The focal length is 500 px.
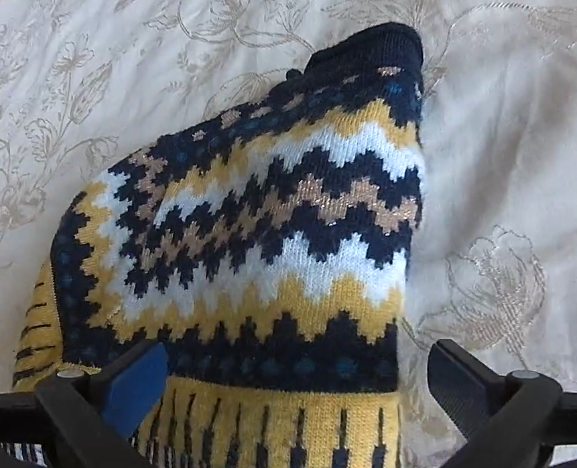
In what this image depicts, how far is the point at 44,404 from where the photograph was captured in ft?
0.26

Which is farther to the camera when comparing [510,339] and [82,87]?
[82,87]

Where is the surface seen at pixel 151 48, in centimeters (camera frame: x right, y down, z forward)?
(-11.2, -15.0, 37.4)

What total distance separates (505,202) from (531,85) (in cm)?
5.9

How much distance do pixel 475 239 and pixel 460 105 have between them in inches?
2.61

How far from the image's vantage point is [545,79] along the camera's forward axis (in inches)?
7.67

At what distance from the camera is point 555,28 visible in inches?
7.88

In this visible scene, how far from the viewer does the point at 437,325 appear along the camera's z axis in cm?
17.8

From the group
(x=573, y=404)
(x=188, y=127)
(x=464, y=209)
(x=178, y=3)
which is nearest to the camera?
(x=573, y=404)

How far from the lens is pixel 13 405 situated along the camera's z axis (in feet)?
0.27

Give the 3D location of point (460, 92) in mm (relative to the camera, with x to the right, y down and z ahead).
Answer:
(79, -66, 215)

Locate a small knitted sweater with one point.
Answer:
(265, 230)

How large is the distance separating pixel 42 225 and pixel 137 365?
11.64 inches

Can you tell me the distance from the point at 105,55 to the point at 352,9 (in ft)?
0.82

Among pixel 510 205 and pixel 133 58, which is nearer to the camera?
pixel 510 205

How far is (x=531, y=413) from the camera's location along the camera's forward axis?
76 millimetres

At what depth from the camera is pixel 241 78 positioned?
0.29 m

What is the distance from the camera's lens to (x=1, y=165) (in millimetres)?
452
